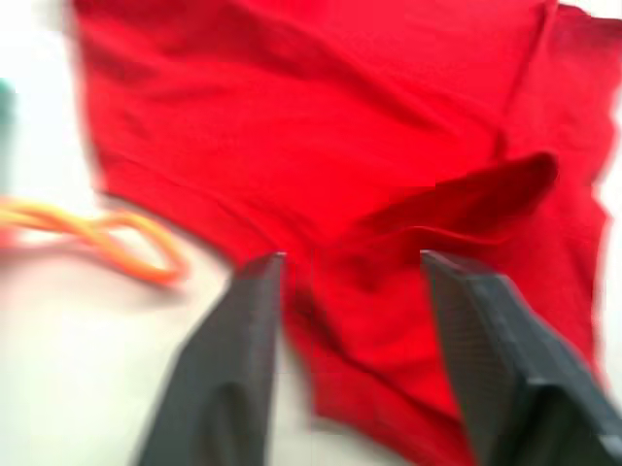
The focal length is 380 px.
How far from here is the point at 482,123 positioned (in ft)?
0.707

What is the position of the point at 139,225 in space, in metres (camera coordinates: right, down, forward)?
(-0.065, -0.003, 0.144)

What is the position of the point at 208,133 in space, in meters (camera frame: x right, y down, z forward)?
(-0.047, -0.046, 0.177)

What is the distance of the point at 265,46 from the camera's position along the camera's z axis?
20.5 cm

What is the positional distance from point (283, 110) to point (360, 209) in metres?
0.069

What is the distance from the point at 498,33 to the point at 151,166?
10.12 inches

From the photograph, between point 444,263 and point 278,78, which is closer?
point 444,263

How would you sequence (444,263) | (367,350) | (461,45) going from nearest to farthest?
(444,263)
(367,350)
(461,45)

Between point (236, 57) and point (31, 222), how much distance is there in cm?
12.6

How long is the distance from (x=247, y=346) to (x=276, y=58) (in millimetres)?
183

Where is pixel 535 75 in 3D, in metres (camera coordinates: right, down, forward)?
(0.145, -0.102, 0.244)

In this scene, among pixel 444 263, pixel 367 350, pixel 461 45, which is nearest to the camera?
pixel 444 263

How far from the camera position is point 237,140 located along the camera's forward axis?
178 mm

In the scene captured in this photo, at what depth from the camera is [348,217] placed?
16.1 centimetres

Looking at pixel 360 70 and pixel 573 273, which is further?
pixel 360 70

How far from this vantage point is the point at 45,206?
13.8 cm

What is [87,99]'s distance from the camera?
0.191 m

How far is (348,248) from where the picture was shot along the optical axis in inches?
5.92

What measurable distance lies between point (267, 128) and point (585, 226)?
0.153m

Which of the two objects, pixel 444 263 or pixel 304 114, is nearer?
pixel 444 263

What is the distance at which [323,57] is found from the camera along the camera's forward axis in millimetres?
212

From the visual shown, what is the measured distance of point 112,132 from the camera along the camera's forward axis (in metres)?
0.177

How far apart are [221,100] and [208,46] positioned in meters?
0.037
